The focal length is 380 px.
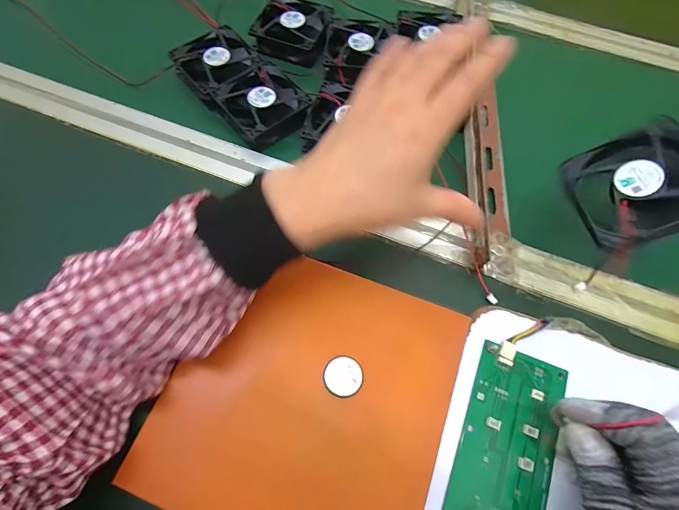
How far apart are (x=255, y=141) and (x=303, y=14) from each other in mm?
183

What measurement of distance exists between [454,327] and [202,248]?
20.1cm

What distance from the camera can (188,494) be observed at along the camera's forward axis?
261 mm

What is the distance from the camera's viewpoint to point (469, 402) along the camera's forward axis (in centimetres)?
28.2

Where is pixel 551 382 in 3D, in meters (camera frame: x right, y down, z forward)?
(0.160, 0.097, 0.285)

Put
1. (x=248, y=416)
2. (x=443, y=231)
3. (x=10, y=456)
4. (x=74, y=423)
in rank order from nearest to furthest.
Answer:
(x=10, y=456) → (x=74, y=423) → (x=248, y=416) → (x=443, y=231)

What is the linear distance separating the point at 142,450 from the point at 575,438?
28.6 cm

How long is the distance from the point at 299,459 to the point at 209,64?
1.305 ft

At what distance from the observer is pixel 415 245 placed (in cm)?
34.4

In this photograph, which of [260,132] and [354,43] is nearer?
[260,132]

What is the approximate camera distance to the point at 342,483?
259 mm

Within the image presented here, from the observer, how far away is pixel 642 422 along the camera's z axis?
0.211 meters

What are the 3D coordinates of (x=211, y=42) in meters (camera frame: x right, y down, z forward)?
(-0.147, -0.243, 0.430)

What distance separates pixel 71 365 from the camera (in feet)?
0.741

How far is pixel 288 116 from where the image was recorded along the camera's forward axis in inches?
15.20

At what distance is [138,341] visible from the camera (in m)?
0.231

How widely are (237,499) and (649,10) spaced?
32.87 inches

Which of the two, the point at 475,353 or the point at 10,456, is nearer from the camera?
the point at 10,456

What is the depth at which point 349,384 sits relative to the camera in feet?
0.922

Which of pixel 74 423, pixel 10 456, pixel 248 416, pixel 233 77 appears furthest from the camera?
pixel 233 77

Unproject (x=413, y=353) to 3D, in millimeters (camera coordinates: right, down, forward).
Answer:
(57, 76, 291)

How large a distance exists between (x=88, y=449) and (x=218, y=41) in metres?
0.415

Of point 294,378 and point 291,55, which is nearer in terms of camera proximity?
point 294,378
